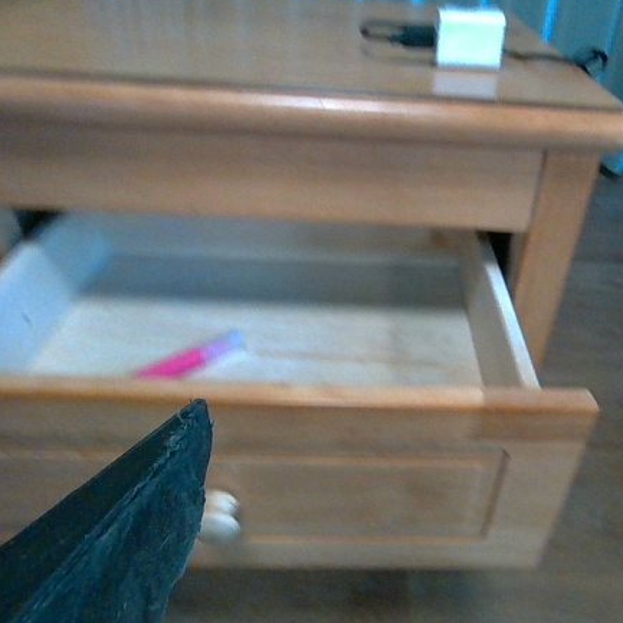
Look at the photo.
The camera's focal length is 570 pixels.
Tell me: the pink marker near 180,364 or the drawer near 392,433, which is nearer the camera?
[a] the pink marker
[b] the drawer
b
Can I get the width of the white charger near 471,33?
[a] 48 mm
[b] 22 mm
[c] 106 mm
a
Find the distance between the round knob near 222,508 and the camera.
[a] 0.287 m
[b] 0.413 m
a
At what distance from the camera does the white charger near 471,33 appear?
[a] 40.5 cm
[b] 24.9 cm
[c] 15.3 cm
a
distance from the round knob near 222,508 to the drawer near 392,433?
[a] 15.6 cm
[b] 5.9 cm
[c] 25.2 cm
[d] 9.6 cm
d
